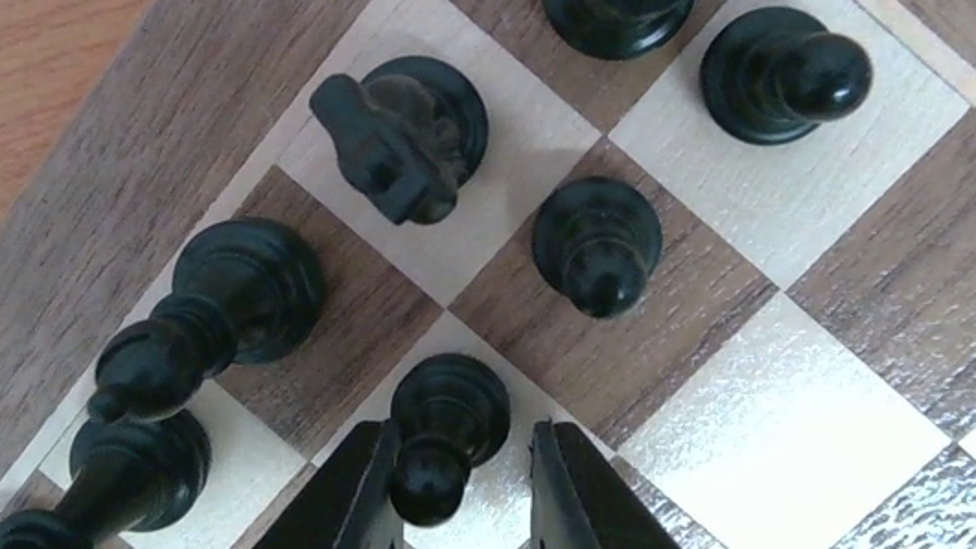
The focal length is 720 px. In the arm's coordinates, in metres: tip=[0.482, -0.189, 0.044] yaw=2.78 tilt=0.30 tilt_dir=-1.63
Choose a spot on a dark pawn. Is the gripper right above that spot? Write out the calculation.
Dark pawn: pixel (779, 74)
Spot straight below the gripper: (470, 466)
Error right in the image ≈ 0.032 m
Error up in the image ≈ 0.049 m
Image right, in the arm's axes = (cos(yaw), sin(yaw)) = (cos(2.78), sin(2.78)) = (-0.935, 0.354)
Image up, in the arm's axes = (-sin(yaw), cos(yaw)) = (-0.354, -0.935)
Move = error right × image right + error up × image up = 0.032 × (-0.935, 0.354) + 0.049 × (-0.354, -0.935) = (-0.047, -0.034) m
Goal = tip + move = (0.482, -0.189) + (-0.047, -0.034) = (0.435, -0.223) m
Distance to move = √((-0.047)² + (-0.034)²) = 0.058 m
Lined up (within 0.02 m)? 0.058 ≥ 0.02, so no
